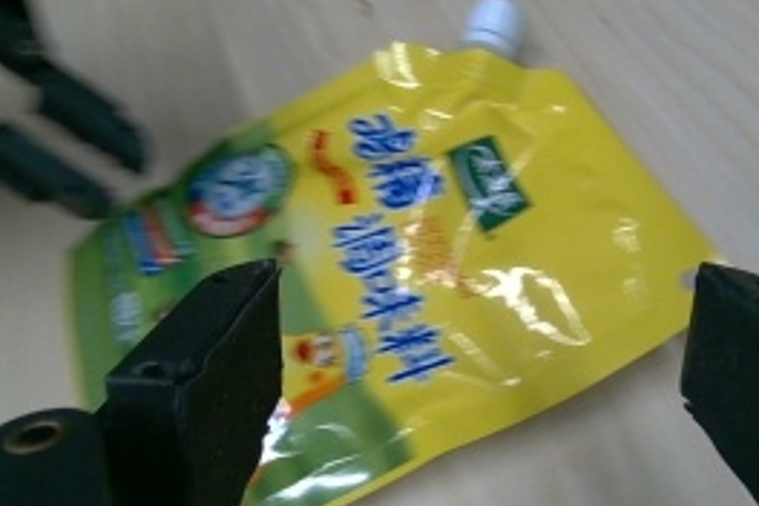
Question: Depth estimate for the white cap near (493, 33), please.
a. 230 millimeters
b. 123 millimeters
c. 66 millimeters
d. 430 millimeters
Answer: a. 230 millimeters

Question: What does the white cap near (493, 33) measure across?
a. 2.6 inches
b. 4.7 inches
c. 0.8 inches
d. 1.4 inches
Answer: c. 0.8 inches

